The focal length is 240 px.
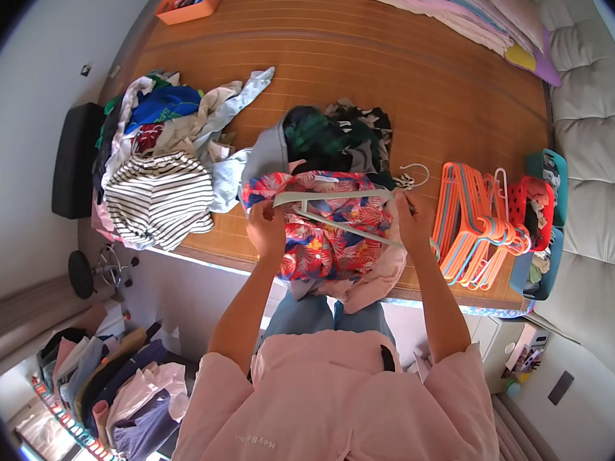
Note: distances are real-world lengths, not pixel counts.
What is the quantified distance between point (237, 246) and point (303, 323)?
1.173 ft

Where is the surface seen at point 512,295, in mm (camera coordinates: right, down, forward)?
(826, 264, 681)

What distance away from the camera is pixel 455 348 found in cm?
31.0

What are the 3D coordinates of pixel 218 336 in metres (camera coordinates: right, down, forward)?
(-0.144, 0.167, 0.339)

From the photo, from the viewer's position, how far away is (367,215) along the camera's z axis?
0.600 m

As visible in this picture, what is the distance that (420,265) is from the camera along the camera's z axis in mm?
384

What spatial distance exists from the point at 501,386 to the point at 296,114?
161.4 cm

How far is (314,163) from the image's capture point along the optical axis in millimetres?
548

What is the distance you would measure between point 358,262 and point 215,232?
47.4 centimetres

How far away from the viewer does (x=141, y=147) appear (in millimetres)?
608

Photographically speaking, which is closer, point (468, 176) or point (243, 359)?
point (243, 359)

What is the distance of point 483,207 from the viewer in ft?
1.986

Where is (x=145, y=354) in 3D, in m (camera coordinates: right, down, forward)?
(-0.796, 0.594, 0.854)

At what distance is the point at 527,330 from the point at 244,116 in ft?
4.891

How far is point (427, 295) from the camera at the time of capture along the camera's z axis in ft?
1.211

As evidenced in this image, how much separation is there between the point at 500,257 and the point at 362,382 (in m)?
0.653

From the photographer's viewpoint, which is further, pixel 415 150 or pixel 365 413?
pixel 415 150

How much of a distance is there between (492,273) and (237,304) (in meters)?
0.793

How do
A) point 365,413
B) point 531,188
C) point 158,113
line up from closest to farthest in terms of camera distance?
point 365,413 < point 531,188 < point 158,113

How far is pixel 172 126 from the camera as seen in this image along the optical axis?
0.659 meters

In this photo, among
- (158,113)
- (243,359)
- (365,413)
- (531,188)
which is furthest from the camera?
(158,113)

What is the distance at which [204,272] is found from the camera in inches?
52.54
